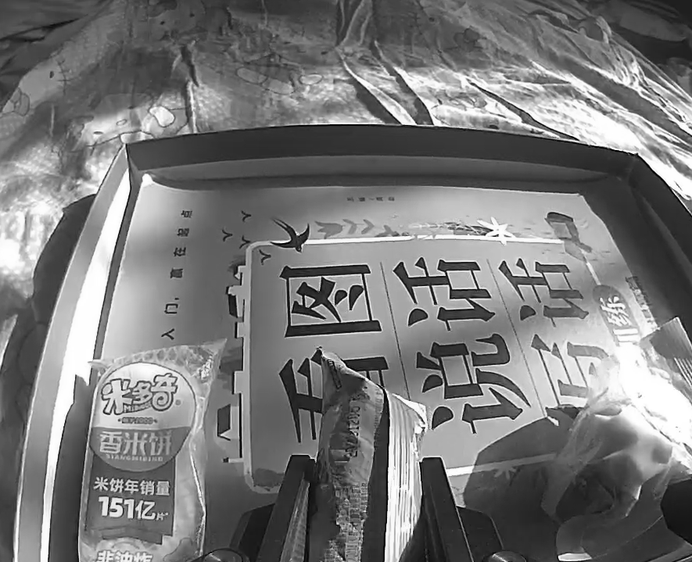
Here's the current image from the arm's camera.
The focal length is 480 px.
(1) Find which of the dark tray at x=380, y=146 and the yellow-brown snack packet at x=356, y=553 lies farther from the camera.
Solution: dark tray
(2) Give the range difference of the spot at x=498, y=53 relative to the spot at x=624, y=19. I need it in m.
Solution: -0.759
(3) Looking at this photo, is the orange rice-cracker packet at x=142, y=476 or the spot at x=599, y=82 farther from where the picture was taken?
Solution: spot at x=599, y=82
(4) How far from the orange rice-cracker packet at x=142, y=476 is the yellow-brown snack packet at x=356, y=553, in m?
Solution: 0.068
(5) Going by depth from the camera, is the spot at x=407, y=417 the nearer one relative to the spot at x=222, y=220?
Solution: yes
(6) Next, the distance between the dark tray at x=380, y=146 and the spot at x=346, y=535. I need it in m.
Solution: 0.203
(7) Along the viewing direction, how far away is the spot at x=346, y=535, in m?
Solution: 0.090
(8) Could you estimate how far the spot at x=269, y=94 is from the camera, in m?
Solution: 0.332
